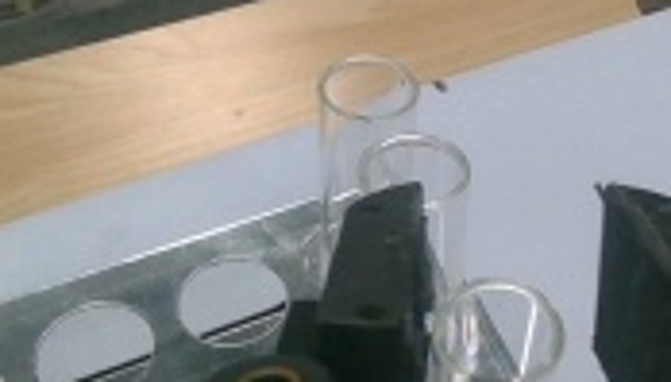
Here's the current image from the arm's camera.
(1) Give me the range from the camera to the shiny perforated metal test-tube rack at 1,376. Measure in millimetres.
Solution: The depth is 137 millimetres.
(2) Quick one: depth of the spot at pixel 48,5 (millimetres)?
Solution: About 1524 millimetres.
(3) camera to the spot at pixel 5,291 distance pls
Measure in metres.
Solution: The camera is 0.24 metres from the spot at pixel 5,291.
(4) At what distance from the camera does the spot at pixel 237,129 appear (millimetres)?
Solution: 317 millimetres.
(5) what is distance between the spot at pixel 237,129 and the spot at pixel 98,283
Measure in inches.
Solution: They're about 7 inches apart.
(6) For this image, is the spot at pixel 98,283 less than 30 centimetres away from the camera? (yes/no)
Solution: Yes
